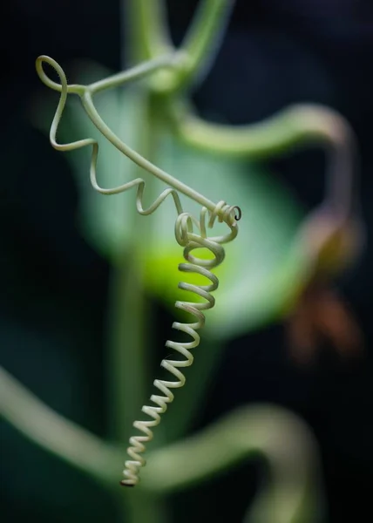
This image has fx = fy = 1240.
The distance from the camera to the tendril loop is 21 cm.
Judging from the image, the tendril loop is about 7 cm long.
